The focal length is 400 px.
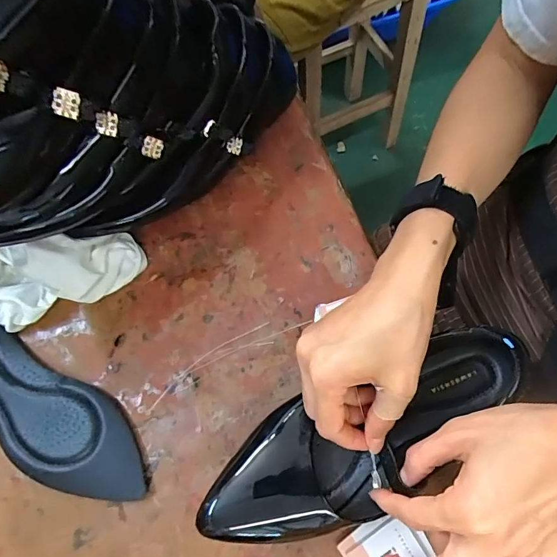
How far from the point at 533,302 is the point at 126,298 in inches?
14.39

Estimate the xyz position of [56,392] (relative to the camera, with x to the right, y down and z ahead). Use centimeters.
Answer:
(-18.0, 9.6, 34.7)

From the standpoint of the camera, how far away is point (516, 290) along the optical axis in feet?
1.148

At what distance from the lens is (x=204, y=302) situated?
370 millimetres

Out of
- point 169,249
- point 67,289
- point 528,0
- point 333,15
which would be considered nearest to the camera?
point 528,0

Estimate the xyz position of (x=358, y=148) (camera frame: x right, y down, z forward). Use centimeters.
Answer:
(25.3, -39.4, 125.0)

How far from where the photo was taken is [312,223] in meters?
0.393

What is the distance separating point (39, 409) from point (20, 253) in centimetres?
12.6

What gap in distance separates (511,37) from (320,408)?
0.295 metres

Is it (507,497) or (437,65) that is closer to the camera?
(507,497)

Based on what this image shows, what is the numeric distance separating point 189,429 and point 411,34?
96.4cm

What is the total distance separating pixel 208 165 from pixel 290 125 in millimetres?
111

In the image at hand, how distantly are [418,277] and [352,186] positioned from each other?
1006 millimetres

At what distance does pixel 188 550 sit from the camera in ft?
0.981

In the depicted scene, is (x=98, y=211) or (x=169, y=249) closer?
(x=98, y=211)

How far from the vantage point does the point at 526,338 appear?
33.8cm

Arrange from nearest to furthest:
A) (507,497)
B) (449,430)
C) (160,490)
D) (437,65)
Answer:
1. (507,497)
2. (449,430)
3. (160,490)
4. (437,65)

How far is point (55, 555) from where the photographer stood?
12.15 inches

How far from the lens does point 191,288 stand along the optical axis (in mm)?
376

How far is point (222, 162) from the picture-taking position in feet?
1.307

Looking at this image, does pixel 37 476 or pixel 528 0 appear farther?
pixel 37 476

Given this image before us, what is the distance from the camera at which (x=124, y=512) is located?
315mm

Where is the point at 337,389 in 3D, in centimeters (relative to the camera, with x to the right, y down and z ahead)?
(3.6, 6.7, 23.3)
